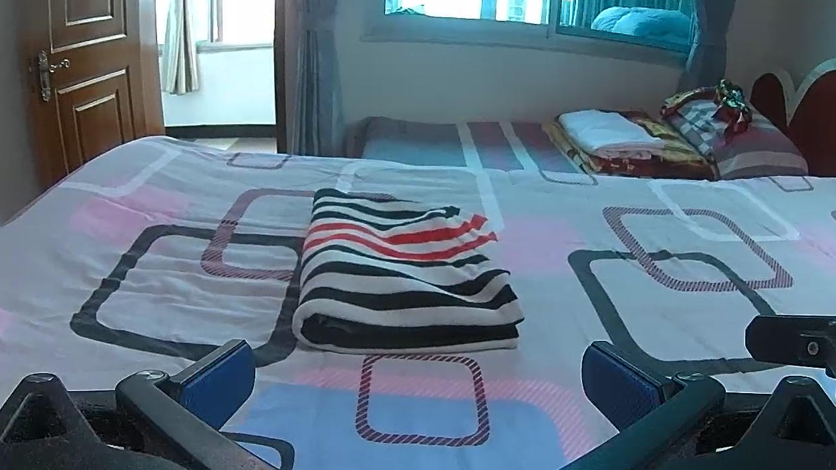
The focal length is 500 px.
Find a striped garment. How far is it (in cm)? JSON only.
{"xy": [391, 274], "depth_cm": 51.2}
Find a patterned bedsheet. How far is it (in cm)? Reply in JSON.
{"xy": [165, 253], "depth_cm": 58.8}
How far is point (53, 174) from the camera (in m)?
1.590
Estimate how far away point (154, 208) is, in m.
0.672
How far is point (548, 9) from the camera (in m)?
2.171
